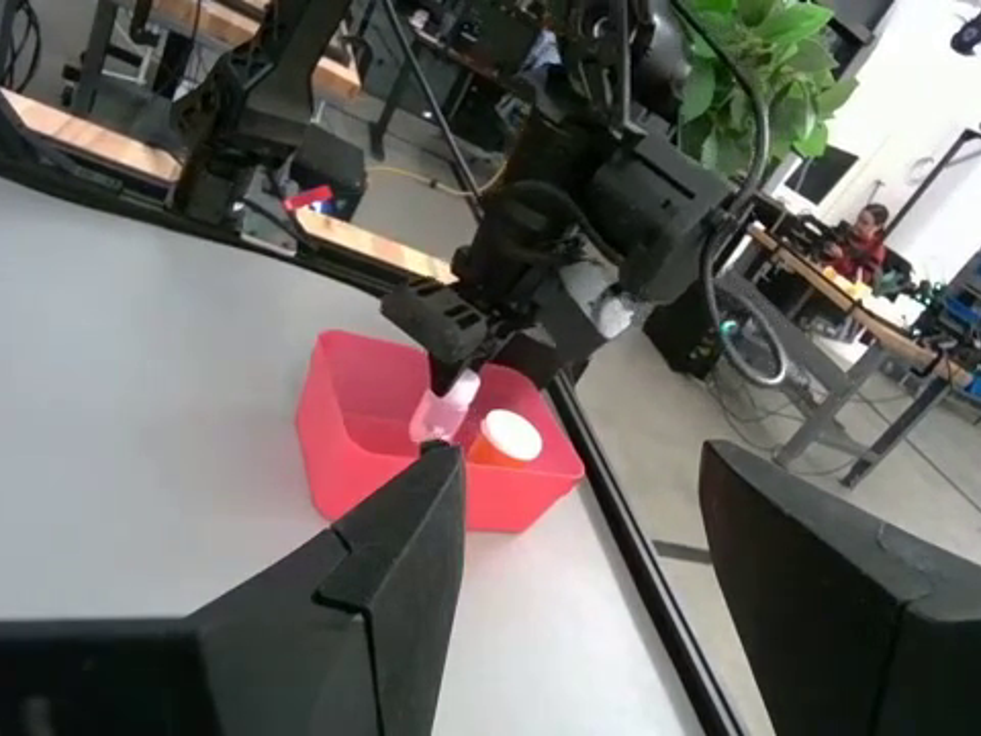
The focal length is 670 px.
Would moving the gripper 10 centimeters in its pointing direction leave it still before the bottle at [442, 409]?
[A] Yes [B] No
[A] Yes
Measure the gap from the fingertips to the white cap at [509, 432].
[A] 36 centimeters [B] 148 centimeters [C] 18 centimeters [D] 73 centimeters
[A] 36 centimeters
Is the gripper more to the left than the pink-red bin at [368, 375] is?
[A] No [B] Yes
[A] No
What's the approach-axis offset to the pink-red bin from the fingertips?
[A] 35 centimeters [B] 68 centimeters
[A] 35 centimeters
Measure the sideways offset of the bottle at [442, 409] from the jaws.
[A] left by 7 centimeters [B] right by 7 centimeters
[A] left by 7 centimeters
